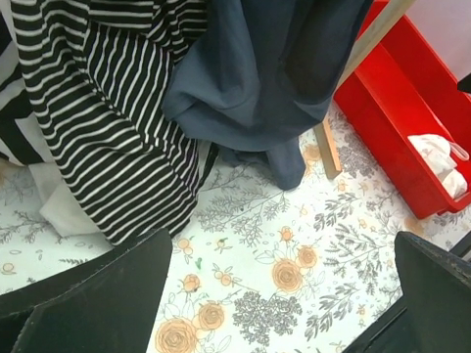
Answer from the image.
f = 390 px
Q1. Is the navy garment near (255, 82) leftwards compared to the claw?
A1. Yes

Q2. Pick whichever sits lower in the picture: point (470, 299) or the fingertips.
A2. Point (470, 299) is lower in the picture.

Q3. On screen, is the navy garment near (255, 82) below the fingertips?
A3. No.

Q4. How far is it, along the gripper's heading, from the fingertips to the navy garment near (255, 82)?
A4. 241 mm from the fingertips.

